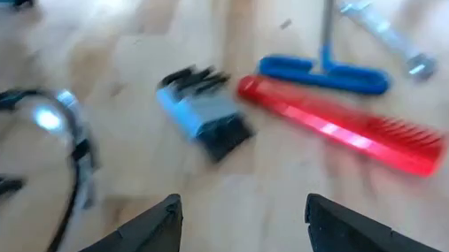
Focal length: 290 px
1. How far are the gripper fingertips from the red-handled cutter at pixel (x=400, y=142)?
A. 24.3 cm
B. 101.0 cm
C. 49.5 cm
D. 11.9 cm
D. 11.9 cm
